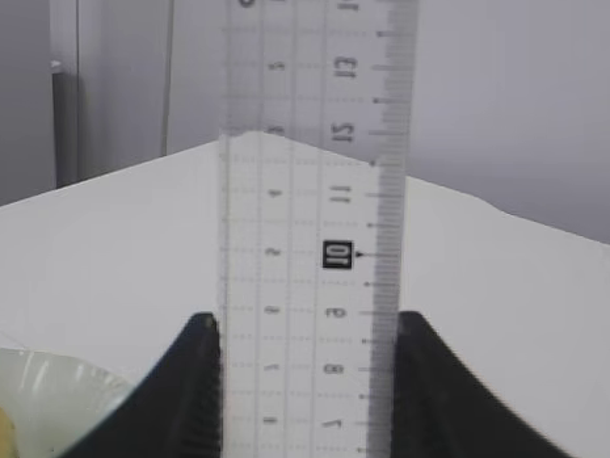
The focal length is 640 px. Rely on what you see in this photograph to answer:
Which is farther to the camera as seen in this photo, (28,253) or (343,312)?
(28,253)

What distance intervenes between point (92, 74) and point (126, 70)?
6.09 inches

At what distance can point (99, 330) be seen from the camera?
1.796 ft

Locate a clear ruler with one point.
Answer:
[312,103]

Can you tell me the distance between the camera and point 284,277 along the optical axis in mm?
118

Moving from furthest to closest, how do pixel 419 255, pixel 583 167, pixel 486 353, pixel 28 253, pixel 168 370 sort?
1. pixel 583 167
2. pixel 419 255
3. pixel 28 253
4. pixel 486 353
5. pixel 168 370

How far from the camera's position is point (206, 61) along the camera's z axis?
1173 millimetres

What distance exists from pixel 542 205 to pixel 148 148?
2.696ft

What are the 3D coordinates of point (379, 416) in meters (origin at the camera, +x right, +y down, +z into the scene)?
(0.014, 0.035, 0.123)

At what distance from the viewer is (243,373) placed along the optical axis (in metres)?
0.123

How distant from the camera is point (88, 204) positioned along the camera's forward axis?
774 mm

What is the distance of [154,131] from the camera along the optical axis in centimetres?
134.4

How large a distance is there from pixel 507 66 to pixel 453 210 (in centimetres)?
22.0

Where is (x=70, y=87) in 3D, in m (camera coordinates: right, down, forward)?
(-0.570, -0.345, 1.559)

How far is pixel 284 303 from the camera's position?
0.392ft

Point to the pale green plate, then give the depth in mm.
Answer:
(19,379), 420 mm

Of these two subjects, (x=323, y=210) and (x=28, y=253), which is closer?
(x=323, y=210)

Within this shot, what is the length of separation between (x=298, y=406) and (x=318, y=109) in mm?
56

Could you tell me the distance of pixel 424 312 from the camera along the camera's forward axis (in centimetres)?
61.6
